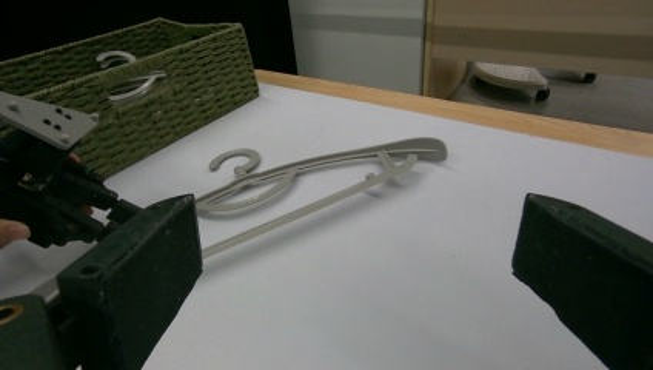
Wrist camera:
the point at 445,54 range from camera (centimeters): 138.1
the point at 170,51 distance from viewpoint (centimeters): 45.0
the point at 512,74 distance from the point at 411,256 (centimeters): 174.8
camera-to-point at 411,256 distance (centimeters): 27.8
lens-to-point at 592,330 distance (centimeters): 7.5
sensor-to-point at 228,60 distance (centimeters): 52.0
